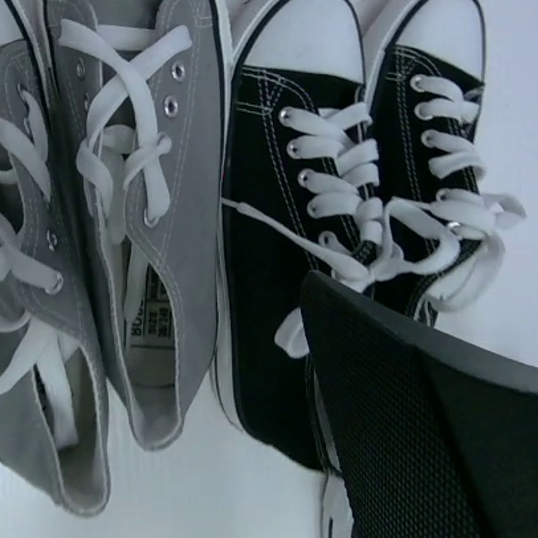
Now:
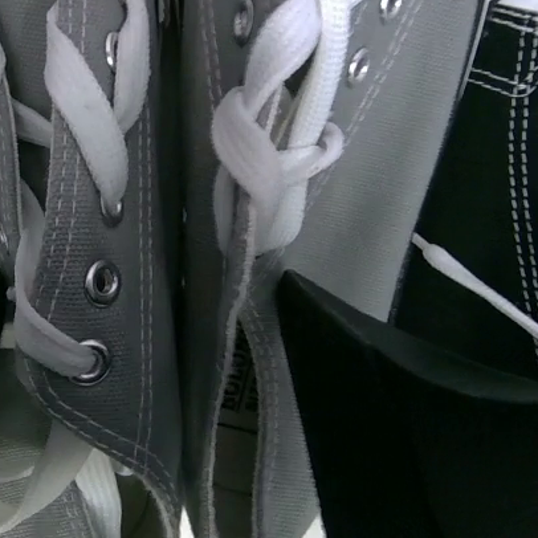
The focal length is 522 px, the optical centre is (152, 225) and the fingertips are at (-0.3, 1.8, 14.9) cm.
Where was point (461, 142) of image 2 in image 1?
[241, 144]
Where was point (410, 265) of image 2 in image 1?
[232, 219]
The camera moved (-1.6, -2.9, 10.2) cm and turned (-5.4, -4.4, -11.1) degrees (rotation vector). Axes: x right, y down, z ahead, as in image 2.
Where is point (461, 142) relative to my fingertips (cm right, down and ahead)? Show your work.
Same point in image 1: (241, 144)
Lens distortion: small
Without the rotation = (241, 144) rotated by (5.4, 4.4, 11.1) degrees = (304, 115)
Parallax in x = 304 − 461 = -157 px
Pixels from centre = 304 − 152 = 152 px
Depth = (focal length × move right − pixels from centre × move ahead) ÷ parallax = (522 × (-1.6) − 152 × 10.2) ÷ (-157) = (-835.2 − 1550.4) ÷ (-157) = -2385.6 ÷ (-157) = 15.2 cm
Right of the camera = (x − centre x) × depth ÷ focal length = (461 − 152) × 15.2 ÷ 522 = 9.0 cm
Down from the camera = (y − centre y) × depth ÷ focal length = (142 − 225) × 15.2 ÷ 522 = -2.4 cm
Offset = (right, down, depth) − fingertips = (9.0, -2.4, 15.2) − (-0.3, 1.8, 14.9) = (9.3, -4.2, 0.3) cm
If I closed now, would that point be between the fingertips? no
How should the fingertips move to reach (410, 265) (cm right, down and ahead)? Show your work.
Same point in image 1: (232, 219)
Lens distortion: small
Without the rotation = (232, 219) rotated by (5.4, 4.4, 11.1) degrees = (278, 189)
Parallax in x = 278 − 410 = -132 px
Pixels from centre = 278 − 152 = 126 px
Depth = (focal length × move right − pixels from centre × move ahead) ÷ parallax = (522 × (-1.6) − 126 × 10.2) ÷ (-132) = (-835.2 − 1285.2) ÷ (-132) = -2120.4 ÷ (-132) = 16.1 cm
Right of the camera = (x − centre x) × depth ÷ focal length = (410 − 152) × 16.1 ÷ 522 = 8.0 cm
Down from the camera = (y − centre y) × depth ÷ focal length = (265 − 225) × 16.1 ÷ 522 = 1.2 cm
Offset = (right, down, depth) − fingertips = (8.0, 1.2, 16.1) − (-0.3, 1.8, 14.9) = (8.3, -0.6, 1.2) cm
If I closed now, would that point be between the fingertips? no
